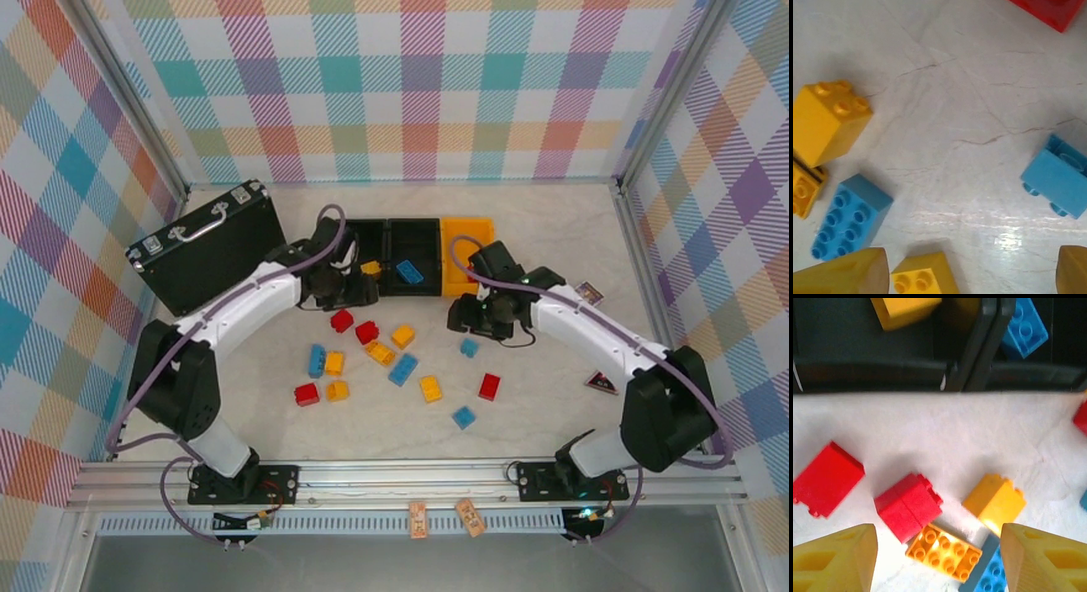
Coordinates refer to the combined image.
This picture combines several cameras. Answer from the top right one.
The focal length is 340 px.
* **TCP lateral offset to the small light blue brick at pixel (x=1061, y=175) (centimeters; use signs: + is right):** +4.0
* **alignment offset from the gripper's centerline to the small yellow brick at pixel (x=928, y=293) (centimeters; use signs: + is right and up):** (-2.5, -10.5)
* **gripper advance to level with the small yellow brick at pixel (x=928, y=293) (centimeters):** 7.6
